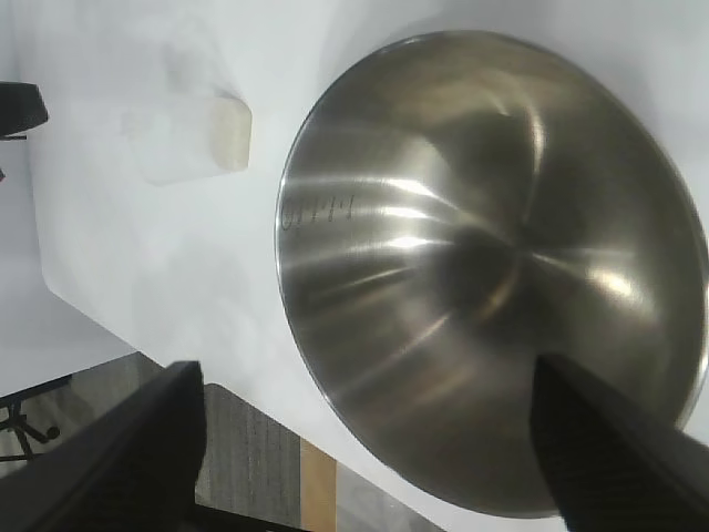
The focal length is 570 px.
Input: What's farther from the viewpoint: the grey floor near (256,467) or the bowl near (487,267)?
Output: The grey floor lies farther out.
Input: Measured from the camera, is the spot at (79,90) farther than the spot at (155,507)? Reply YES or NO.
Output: YES
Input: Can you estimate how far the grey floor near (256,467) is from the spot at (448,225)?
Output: I get 155 centimeters.
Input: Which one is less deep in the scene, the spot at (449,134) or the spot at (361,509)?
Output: the spot at (449,134)
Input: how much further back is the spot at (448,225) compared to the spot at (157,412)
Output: Roughly 23 centimeters farther from the camera.
